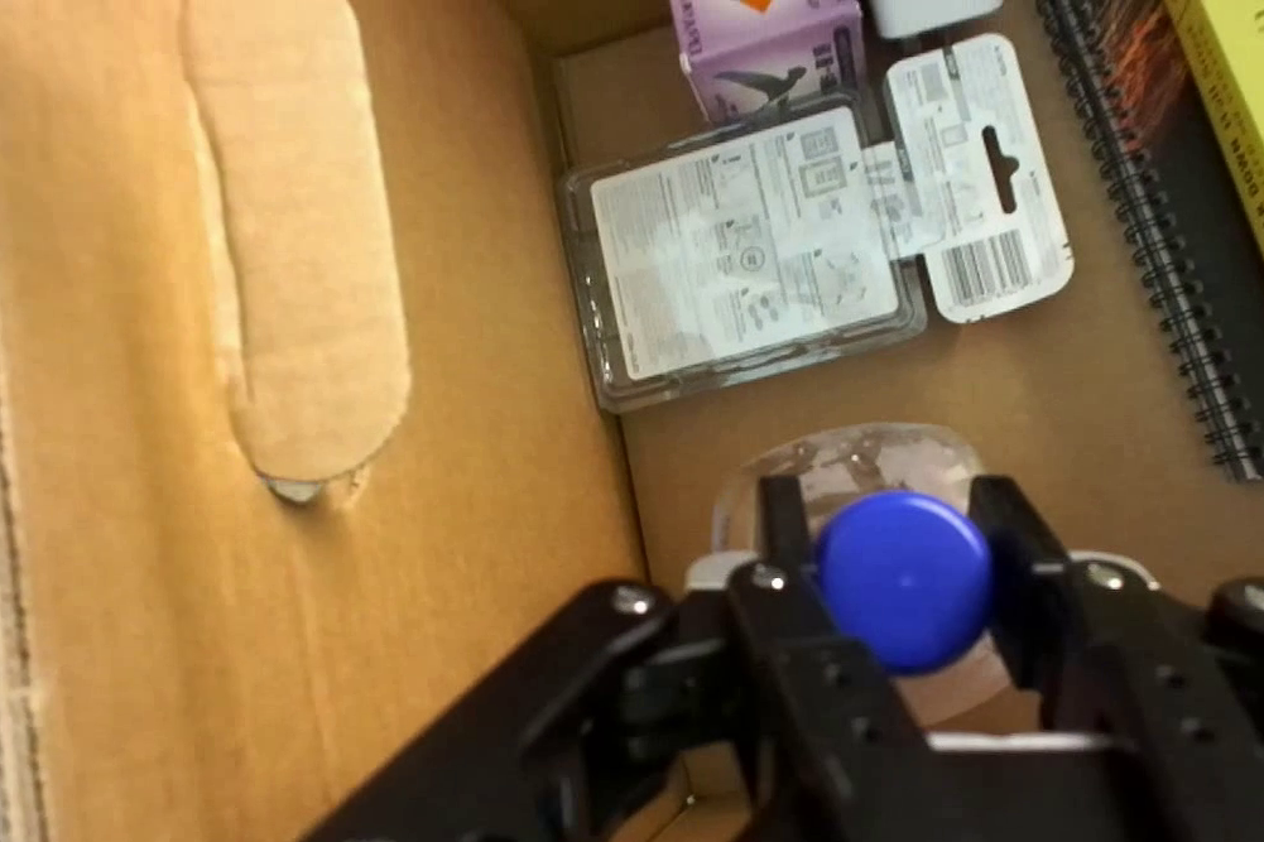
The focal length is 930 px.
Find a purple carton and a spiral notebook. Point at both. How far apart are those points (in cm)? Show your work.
Purple carton: at (772, 56), depth: about 31.6 cm
Spiral notebook: at (1252, 417), depth: about 30.8 cm
Difference in the image plane: about 20.2 cm
Depth difference = 31.6 - 30.8 = 0.8 cm
Total distance = sqrt(difference in the image plane^2 + depth difference^2) = sqrt(20.2^2 + 0.8^2) = 20.2 cm
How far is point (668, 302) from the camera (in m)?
0.343
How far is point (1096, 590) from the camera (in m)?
0.125
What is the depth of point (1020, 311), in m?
0.333
